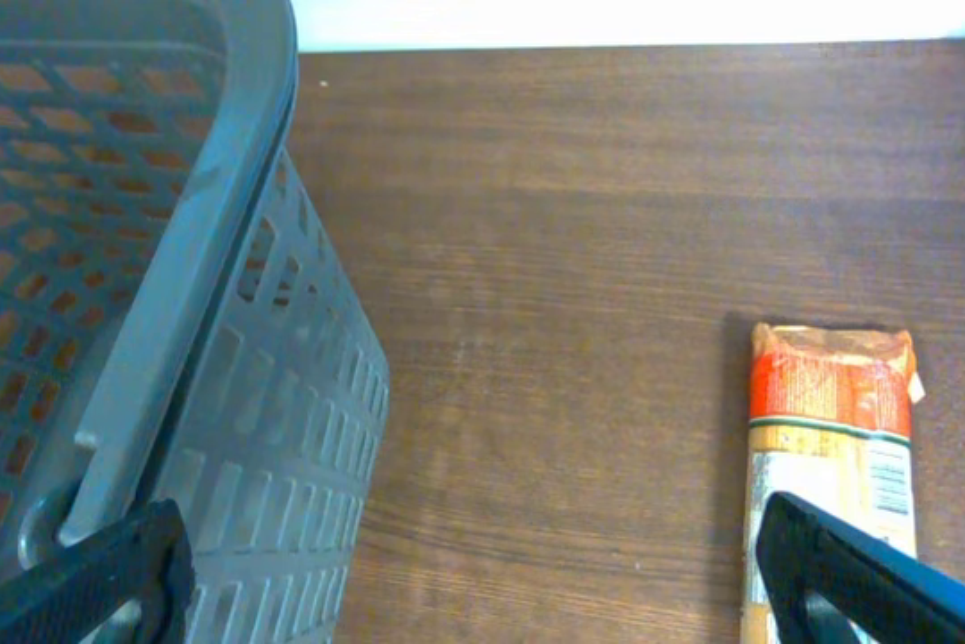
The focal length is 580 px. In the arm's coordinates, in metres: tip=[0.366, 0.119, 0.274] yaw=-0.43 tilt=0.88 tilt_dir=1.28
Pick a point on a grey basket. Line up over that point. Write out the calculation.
Grey basket: pixel (143, 356)
Spot straight below the gripper: (552, 563)
Gap right in the picture ≈ -0.070 m
Gap up in the picture ≈ 0.034 m
Picture right, in the arm's axes = (cos(yaw), sin(yaw)) = (cos(-0.43), sin(-0.43)) = (0.909, -0.417)
Picture up, in the arm's axes = (-sin(yaw), cos(yaw)) = (0.417, 0.909)
Move = gap right * picture right + gap up * picture up = -0.070 * (0.909, -0.417) + 0.034 * (0.417, 0.909) = (-0.049, 0.060) m
New position = tip + move = (0.366, 0.119) + (-0.049, 0.060) = (0.317, 0.179) m
Distance to move = sqrt((-0.049)^2 + 0.060^2) = 0.077 m
Lined up before the move (within 0.02 m)? 0.077 >= 0.02, so no
